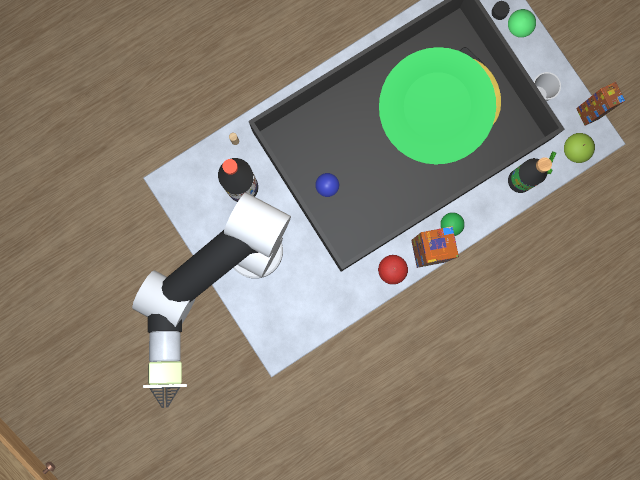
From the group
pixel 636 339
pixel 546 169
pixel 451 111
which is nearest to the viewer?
pixel 546 169

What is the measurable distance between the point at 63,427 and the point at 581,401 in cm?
157.1

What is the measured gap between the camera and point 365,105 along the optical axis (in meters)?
2.12

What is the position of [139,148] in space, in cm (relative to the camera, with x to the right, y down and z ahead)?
(-56.1, -28.4, 272.2)

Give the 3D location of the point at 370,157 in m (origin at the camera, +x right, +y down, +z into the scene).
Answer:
(0.121, -0.198, 2.106)

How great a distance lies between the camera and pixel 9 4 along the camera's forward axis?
2761mm

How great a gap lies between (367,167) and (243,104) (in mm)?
764

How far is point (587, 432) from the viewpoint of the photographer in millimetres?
2649

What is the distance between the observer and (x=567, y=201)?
8.885 ft

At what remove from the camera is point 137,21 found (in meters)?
2.76

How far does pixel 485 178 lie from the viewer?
1.98 metres

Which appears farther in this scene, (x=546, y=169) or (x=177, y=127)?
(x=177, y=127)

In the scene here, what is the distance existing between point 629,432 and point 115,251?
5.443ft

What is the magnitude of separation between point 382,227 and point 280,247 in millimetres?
249

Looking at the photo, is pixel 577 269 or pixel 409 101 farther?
pixel 577 269

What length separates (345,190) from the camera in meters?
2.10

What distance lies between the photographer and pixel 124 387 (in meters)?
2.66
